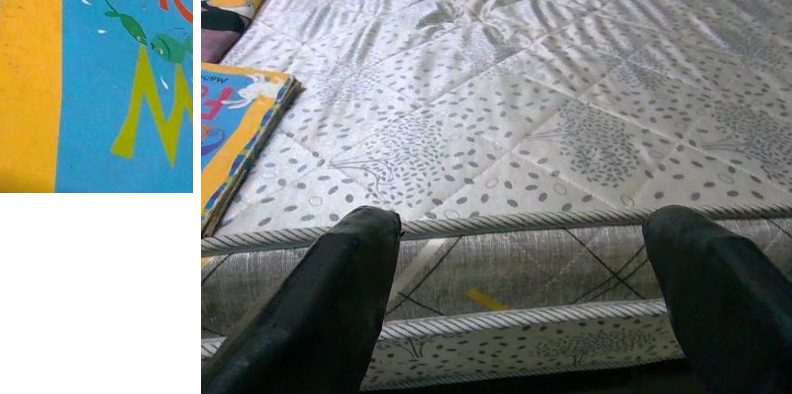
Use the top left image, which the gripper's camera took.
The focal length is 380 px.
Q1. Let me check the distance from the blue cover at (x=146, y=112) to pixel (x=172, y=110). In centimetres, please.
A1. 0.9 cm

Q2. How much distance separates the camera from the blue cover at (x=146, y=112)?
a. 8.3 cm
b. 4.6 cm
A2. a.

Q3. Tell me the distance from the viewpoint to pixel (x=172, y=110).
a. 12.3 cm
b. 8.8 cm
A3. b.

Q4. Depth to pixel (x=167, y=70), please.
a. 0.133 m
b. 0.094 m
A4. b.

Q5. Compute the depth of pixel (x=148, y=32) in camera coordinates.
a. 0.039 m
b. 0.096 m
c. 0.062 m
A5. b.

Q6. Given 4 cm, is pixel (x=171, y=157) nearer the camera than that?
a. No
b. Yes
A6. a.

